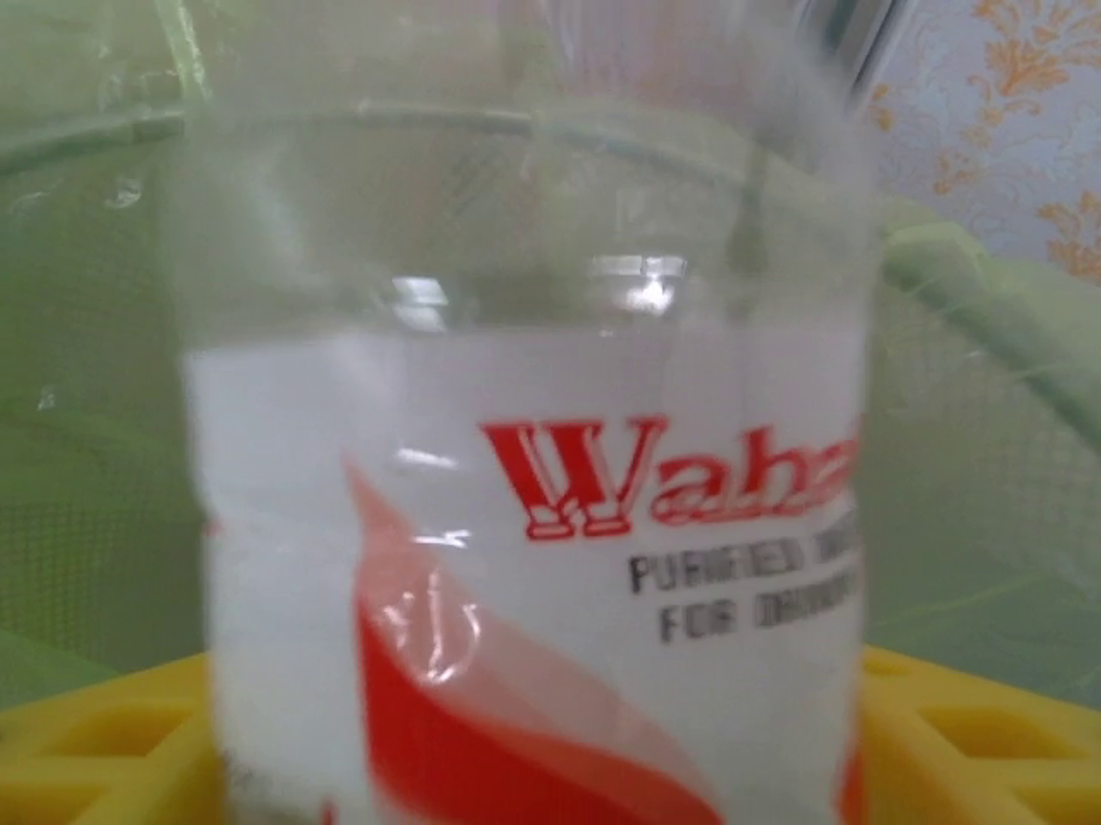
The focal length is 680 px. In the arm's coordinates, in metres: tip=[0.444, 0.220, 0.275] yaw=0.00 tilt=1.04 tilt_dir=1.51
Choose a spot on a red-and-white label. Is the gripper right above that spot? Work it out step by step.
Red-and-white label: pixel (516, 568)
Going straight down, the gripper lands at: (550, 664)
Offset right in the image ≈ -0.007 m
Offset up in the image ≈ -0.003 m
Image right, in the arm's axes = (cos(yaw), sin(yaw)) = (cos(0.00), sin(0.00)) = (1.000, 0.000)
Image up, in the arm's axes = (-sin(yaw), cos(yaw)) = (0.000, 1.000)
Move = offset right × image right + offset up × image up = -0.007 × (1.000, 0.000) + (-0.003) × (0.000, 1.000) = (-0.007, -0.003) m
Goal = tip + move = (0.444, 0.220) + (-0.007, -0.003) = (0.437, 0.217) m
Distance to move = √((-0.007)² + (-0.003)²) = 0.008 m
Lined up (within 0.02 m)? 0.008 < 0.02, so yes
